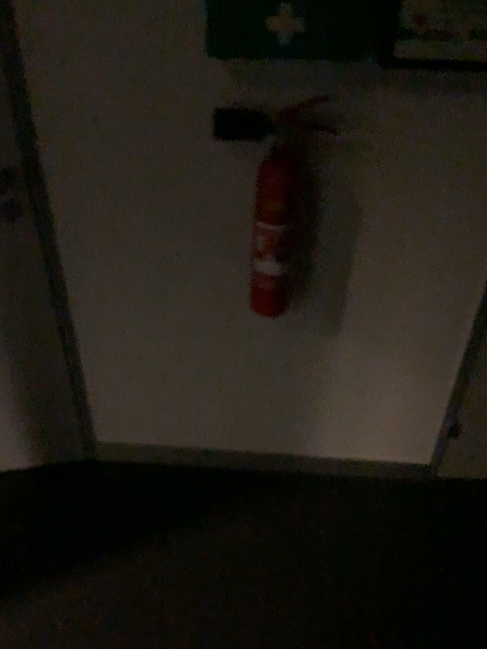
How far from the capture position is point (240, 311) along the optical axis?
1553mm

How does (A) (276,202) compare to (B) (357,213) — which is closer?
(A) (276,202)

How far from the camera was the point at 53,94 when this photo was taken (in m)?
1.23

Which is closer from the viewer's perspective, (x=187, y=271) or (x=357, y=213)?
(x=357, y=213)

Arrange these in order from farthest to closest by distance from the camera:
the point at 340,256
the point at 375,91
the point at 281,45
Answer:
the point at 340,256 > the point at 375,91 > the point at 281,45

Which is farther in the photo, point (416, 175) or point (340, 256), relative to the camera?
point (340, 256)

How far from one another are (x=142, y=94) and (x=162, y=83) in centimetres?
5

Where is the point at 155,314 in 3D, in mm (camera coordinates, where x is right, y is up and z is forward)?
(-249, 9, 1565)

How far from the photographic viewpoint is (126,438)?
186 cm

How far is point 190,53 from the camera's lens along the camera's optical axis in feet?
3.85

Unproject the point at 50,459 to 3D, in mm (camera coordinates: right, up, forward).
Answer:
(-649, -479, 1865)

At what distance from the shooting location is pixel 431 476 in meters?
1.86

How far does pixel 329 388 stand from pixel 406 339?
0.91ft

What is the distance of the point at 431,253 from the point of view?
1418mm

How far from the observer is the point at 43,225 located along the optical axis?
4.62ft

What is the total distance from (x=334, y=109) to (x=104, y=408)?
1148 millimetres

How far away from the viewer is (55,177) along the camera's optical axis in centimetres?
134

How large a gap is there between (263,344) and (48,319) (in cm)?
62

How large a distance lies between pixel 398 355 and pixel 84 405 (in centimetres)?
100

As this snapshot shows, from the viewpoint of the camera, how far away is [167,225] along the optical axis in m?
1.40

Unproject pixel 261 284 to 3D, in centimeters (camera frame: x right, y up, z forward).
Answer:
(5, 8, 139)

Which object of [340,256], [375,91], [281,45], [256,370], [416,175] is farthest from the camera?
[256,370]

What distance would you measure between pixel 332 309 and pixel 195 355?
429 millimetres
